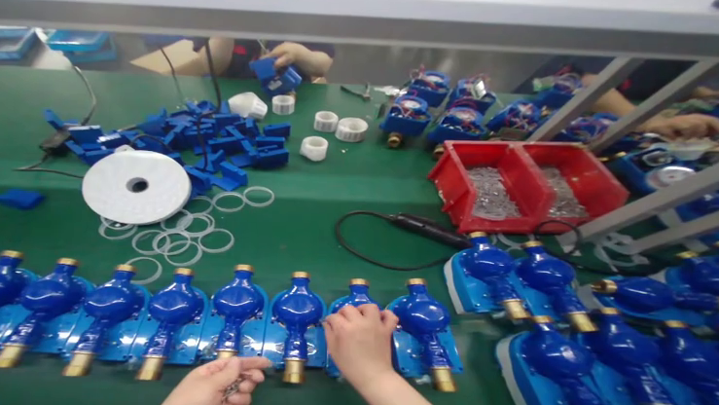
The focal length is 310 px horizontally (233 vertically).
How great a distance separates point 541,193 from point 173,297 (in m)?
0.713

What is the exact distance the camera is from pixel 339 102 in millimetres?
1095

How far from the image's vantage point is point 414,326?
0.456 m

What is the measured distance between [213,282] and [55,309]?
23.1cm

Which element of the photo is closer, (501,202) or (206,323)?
(206,323)

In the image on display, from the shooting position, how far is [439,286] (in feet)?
2.003

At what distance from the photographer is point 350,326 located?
1.158 feet

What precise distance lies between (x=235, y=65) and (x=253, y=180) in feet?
2.067

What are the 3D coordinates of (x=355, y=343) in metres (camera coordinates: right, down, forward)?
(-0.004, 0.213, 0.335)

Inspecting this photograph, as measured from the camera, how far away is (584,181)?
0.821 m

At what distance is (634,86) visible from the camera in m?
1.255

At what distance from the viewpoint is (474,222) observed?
69.2 centimetres

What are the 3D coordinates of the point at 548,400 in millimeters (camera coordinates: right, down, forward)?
(251, 358, 443)

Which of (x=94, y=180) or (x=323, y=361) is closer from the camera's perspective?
(x=323, y=361)

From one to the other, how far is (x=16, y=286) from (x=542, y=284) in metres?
0.840

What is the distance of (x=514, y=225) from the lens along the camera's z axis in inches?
27.79

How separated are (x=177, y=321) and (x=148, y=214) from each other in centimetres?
30.1

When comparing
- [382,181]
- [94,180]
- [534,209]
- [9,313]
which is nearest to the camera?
[9,313]

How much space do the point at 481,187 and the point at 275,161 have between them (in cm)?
47.8

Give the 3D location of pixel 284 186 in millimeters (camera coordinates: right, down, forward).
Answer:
(-180, -52, 726)

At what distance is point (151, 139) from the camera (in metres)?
0.676

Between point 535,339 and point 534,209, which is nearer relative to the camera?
point 535,339

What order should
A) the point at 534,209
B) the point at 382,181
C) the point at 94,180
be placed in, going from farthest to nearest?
the point at 382,181 → the point at 534,209 → the point at 94,180
